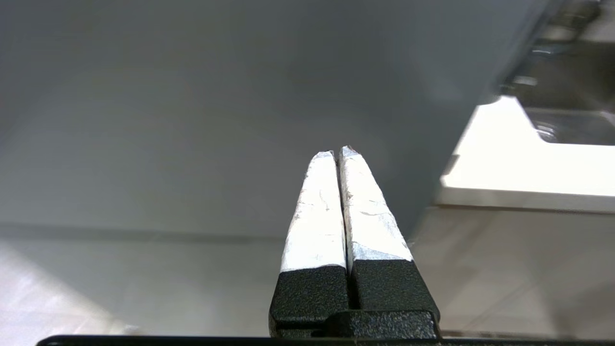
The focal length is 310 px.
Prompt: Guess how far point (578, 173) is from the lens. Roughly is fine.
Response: 17 inches.

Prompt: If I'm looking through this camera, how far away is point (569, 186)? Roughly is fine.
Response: 17 inches.

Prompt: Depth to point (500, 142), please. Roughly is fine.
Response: 19 inches.

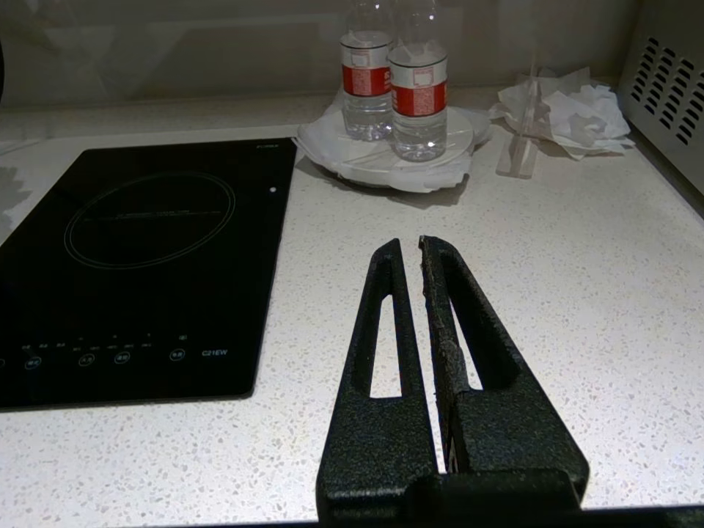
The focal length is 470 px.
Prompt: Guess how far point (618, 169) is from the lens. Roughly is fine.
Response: 22 inches.

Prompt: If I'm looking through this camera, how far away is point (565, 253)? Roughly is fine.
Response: 18 inches.

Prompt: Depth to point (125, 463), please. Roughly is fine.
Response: 13 inches.

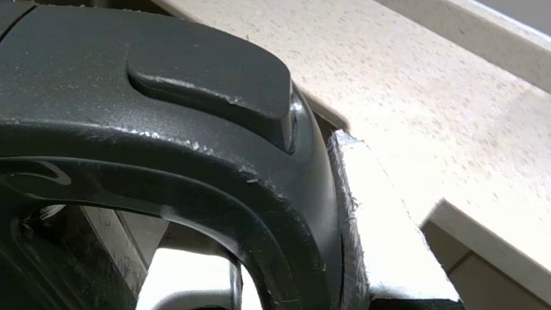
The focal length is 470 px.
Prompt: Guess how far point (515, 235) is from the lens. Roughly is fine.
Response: 15 inches.

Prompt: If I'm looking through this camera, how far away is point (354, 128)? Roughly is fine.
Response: 17 inches.

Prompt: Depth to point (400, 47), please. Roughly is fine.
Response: 20 inches.

